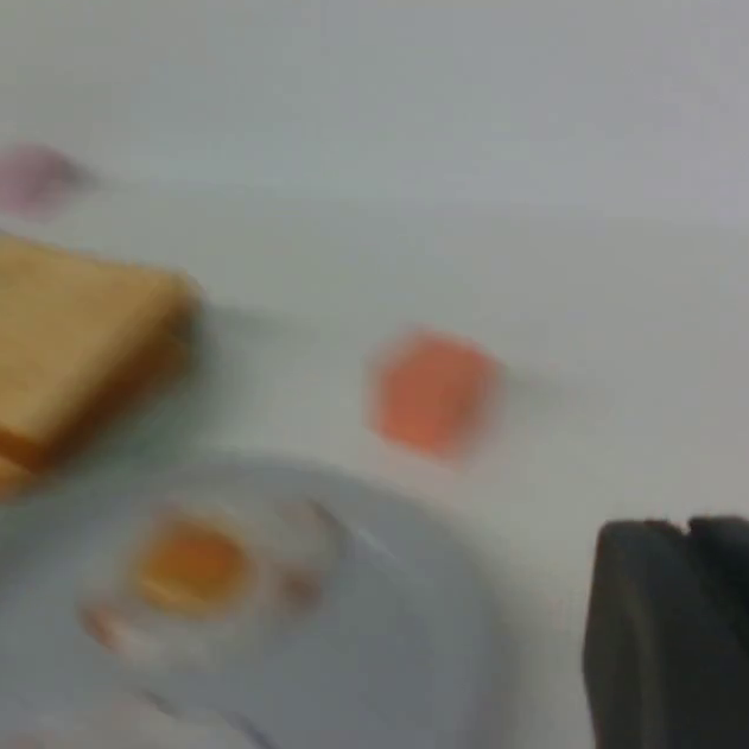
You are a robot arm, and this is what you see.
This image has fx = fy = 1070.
How far back from the lens is the grey plate at (375, 679)? 33.0cm
Can I get the width of the egg at (211, 584)? 8.3cm
